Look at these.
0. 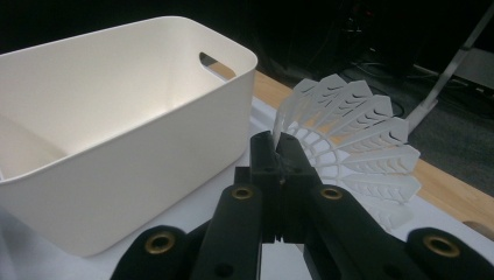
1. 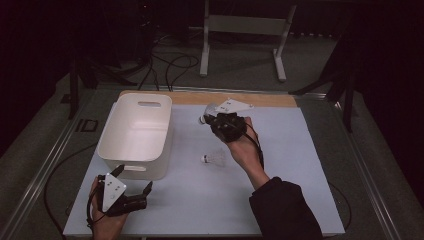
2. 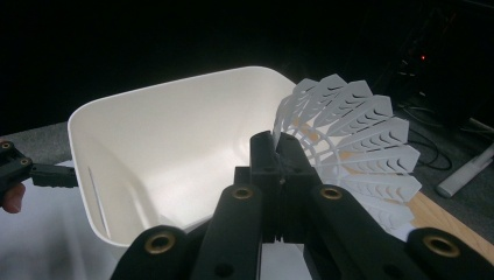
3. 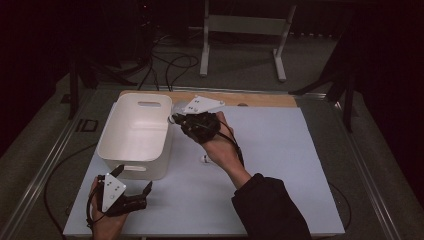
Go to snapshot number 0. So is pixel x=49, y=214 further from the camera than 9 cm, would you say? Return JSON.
{"estimate": true}
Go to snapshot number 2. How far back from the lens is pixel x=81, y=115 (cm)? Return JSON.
{"estimate_cm": 25.1}
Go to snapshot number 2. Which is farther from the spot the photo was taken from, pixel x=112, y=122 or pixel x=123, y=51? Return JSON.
{"estimate": "pixel x=123, y=51"}
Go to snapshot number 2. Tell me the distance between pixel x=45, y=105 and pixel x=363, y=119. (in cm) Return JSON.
{"estimate_cm": 134.1}
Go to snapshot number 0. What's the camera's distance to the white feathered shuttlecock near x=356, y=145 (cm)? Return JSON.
{"estimate_cm": 15.1}
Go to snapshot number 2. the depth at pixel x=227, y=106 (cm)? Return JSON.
{"estimate_cm": 37.5}
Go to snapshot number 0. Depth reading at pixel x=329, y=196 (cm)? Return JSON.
{"estimate_cm": 7.0}
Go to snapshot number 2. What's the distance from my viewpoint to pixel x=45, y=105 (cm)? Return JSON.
{"estimate_cm": 109.8}
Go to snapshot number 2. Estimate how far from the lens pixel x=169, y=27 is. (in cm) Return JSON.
{"estimate_cm": 114.6}
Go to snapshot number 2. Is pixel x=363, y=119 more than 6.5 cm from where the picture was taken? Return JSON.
{"estimate": true}
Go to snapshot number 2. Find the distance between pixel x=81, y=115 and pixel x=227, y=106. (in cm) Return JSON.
{"estimate_cm": 18.7}
